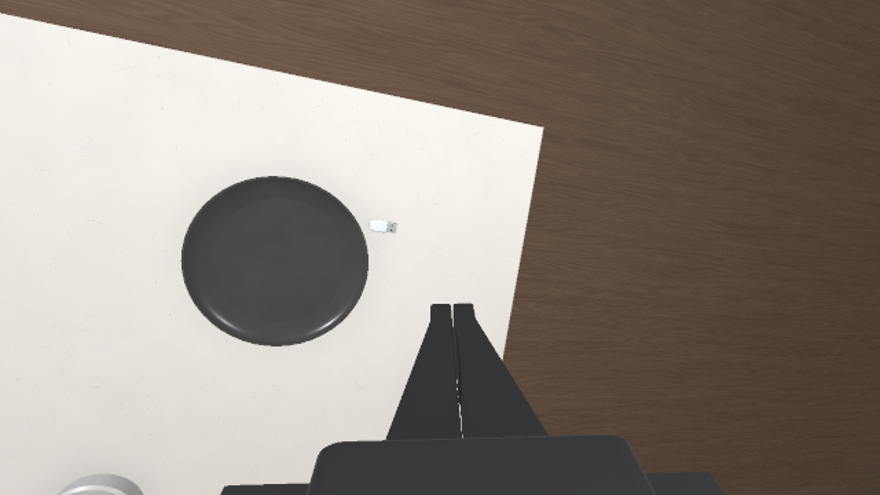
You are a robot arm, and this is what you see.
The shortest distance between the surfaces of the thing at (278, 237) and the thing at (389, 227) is 1.2 cm.
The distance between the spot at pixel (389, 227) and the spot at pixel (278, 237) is 12.6 cm.
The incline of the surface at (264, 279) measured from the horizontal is 0°.
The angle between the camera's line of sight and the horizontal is 72°.
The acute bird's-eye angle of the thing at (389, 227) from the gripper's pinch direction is 11°.
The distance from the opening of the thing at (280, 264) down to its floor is 1.5 cm.
